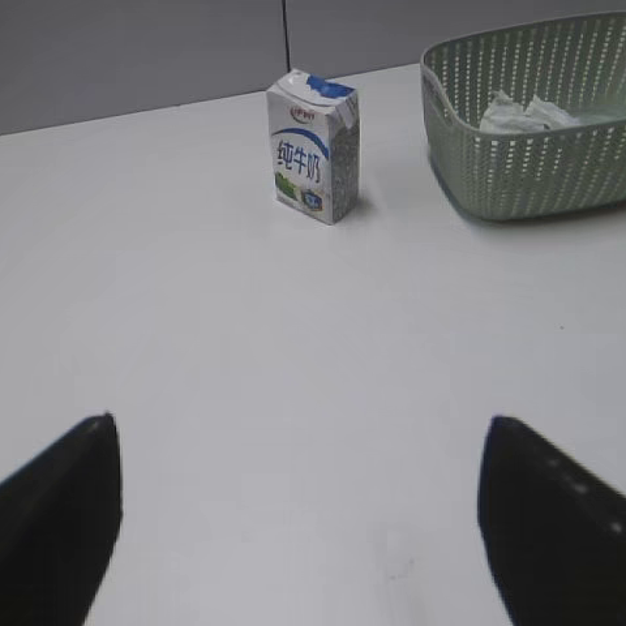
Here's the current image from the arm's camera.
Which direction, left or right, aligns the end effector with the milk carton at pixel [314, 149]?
right

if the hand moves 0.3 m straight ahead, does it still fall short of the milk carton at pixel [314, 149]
yes

